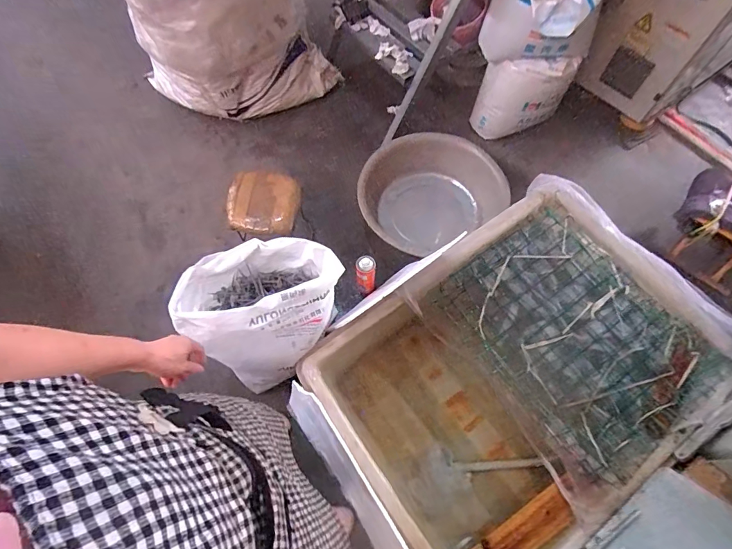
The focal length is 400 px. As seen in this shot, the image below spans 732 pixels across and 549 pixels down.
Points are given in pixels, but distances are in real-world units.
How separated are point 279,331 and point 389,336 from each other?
43.1cm

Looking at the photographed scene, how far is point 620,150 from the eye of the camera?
73.88 inches

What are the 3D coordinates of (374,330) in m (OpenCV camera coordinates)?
(0.029, 0.187, 1.345)

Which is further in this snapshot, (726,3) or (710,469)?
(726,3)

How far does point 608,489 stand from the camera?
3.314 feet

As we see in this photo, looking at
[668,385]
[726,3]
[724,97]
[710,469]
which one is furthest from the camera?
[724,97]

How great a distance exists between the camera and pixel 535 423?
1.109m

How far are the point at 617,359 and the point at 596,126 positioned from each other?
115.8cm

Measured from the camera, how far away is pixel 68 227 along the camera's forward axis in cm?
168.9

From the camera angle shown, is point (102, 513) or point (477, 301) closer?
point (102, 513)

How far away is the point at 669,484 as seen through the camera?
3.301 ft

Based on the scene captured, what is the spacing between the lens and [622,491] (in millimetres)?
1007

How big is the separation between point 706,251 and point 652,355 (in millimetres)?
618

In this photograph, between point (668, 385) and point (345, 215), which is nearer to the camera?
point (668, 385)

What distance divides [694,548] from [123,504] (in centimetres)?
119.5

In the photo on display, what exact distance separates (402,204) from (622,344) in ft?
3.057

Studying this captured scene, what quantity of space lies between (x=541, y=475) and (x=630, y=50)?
1.578m

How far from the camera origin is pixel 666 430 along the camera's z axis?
3.548 feet

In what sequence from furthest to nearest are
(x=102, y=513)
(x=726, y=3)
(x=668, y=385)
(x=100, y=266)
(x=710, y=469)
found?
1. (x=100, y=266)
2. (x=726, y=3)
3. (x=668, y=385)
4. (x=710, y=469)
5. (x=102, y=513)

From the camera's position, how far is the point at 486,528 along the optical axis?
1.075 metres

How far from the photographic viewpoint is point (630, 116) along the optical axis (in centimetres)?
170.2

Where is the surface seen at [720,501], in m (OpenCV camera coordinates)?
(0.865, 0.554, 0.977)

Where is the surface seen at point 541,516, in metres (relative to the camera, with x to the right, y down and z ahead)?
(0.448, 0.616, 1.020)
